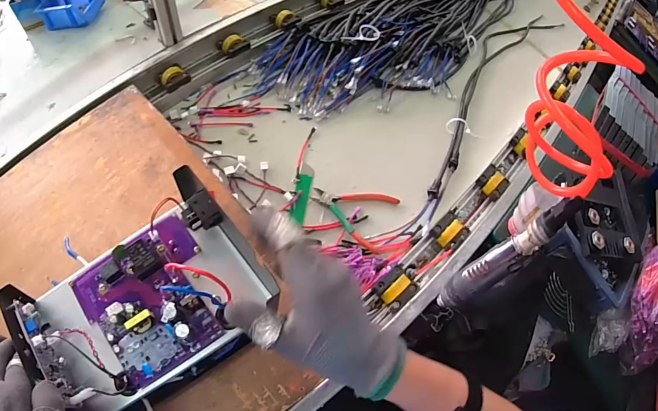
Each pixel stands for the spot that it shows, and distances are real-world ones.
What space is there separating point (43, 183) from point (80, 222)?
0.383ft

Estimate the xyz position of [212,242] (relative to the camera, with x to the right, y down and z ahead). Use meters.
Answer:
(-0.117, 0.037, 0.372)

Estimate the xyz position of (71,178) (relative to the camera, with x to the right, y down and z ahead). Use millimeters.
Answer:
(-405, -48, 511)

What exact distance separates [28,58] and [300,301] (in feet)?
2.730

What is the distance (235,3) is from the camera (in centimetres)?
74.2

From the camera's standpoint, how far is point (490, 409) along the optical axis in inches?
11.61

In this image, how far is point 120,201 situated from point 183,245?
8.94 inches

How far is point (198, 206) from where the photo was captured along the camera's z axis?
32.7 cm

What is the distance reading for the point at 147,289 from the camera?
32.1cm

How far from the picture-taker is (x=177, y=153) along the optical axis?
1.827ft

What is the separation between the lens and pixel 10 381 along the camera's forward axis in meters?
0.196

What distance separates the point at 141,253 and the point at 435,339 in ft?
1.378

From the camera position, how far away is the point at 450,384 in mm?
283

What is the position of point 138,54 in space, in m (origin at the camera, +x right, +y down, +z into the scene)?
(-0.358, -0.304, 0.643)

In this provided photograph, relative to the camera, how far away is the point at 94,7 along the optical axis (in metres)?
0.653

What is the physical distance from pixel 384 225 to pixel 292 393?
1.026 ft

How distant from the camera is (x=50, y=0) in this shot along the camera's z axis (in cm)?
64.1

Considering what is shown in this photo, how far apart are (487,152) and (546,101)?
568 mm

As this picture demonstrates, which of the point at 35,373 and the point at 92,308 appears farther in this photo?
the point at 92,308
